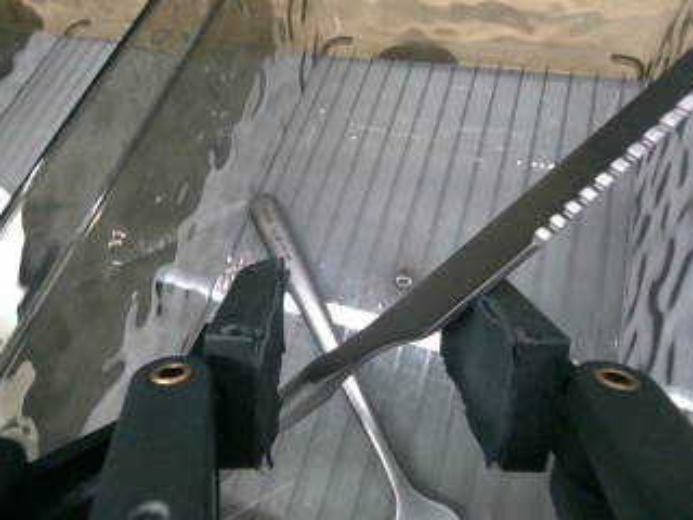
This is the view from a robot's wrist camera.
Tell me if the silver metal utensil handle at pixel 315,302 is farther away than the spot at pixel 176,148. True or false?
=> true
The spot at pixel 126,382 — depth?
=> About 15.1 cm from the camera.
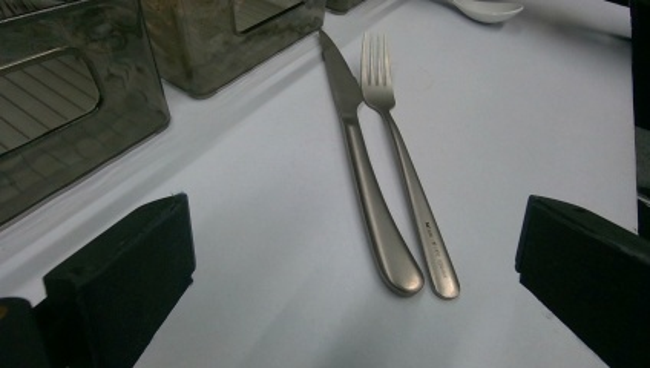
Tell me if the spot at pixel 434,353 is farther away than the knife at pixel 361,146. True or false?
=> false
The spot at pixel 138,120 — depth?
=> About 17.8 cm from the camera.
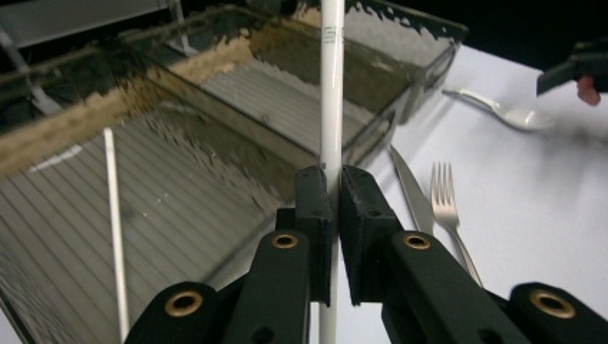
Tell me if the spot at pixel 118,15 is farther away than the white chopstick at pixel 331,86. True or false?
=> true
The spot at pixel 228,63 — depth?
=> About 43.2 cm from the camera.
